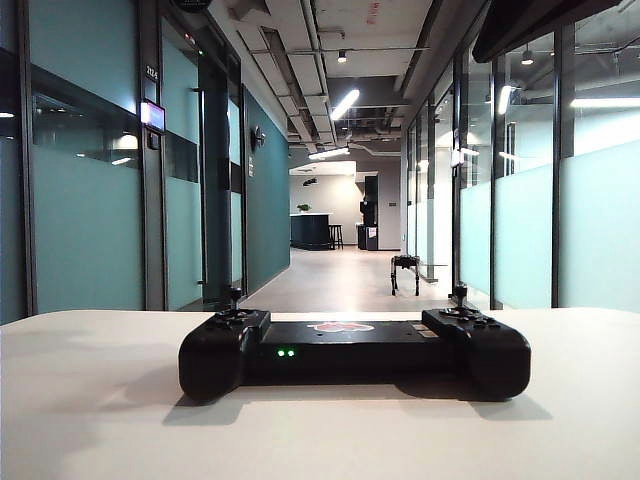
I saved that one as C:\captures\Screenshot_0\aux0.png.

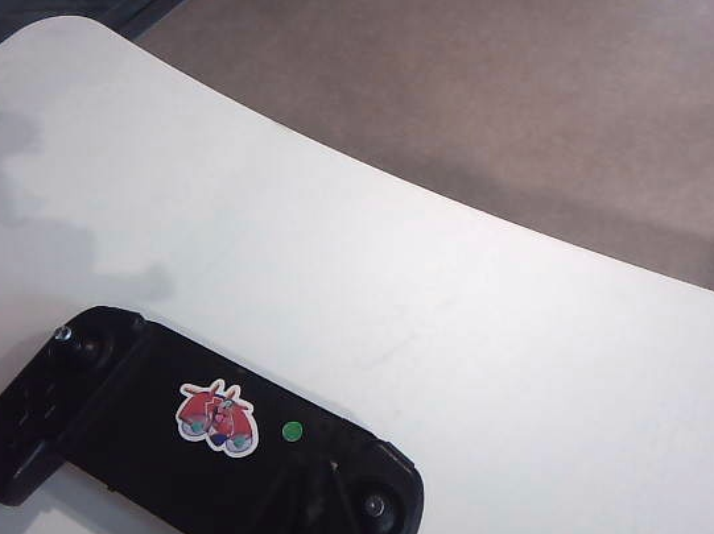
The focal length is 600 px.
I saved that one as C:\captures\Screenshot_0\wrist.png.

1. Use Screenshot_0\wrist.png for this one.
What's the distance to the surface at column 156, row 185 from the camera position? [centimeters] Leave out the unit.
42.2
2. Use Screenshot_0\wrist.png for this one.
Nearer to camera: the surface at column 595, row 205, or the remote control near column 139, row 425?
remote control near column 139, row 425
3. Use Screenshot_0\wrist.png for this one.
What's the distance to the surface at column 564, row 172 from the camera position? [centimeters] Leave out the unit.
137.0
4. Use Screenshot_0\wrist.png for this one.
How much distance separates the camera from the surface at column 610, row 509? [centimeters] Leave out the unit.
30.7
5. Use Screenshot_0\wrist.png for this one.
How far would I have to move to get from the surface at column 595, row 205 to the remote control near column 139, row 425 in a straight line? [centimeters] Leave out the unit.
121.5
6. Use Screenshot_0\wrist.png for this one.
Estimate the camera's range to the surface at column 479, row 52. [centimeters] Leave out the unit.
160.3
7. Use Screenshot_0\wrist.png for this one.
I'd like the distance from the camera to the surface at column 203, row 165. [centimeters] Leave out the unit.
43.0
